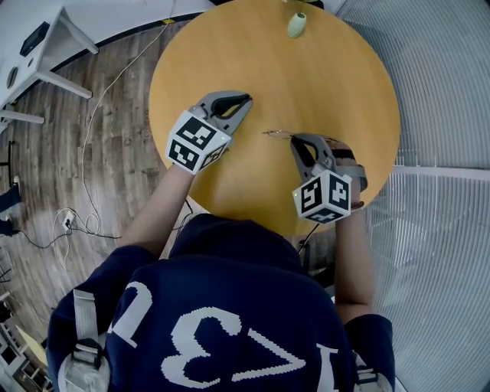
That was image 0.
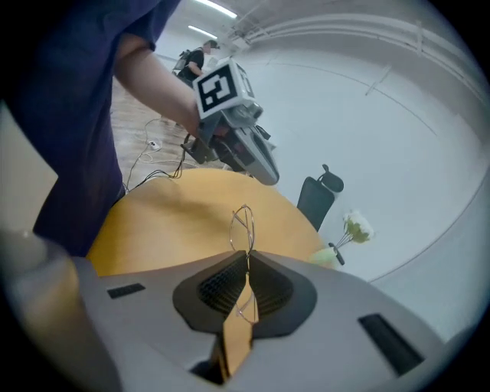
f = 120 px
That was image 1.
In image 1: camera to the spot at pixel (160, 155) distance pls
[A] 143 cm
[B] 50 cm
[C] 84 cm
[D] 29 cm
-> [A]
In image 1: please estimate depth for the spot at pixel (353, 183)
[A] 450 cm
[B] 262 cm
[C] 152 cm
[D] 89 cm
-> [D]
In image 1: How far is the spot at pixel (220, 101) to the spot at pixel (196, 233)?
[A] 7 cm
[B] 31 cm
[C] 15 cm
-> [B]
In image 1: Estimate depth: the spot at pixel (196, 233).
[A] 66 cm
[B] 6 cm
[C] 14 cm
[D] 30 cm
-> [D]
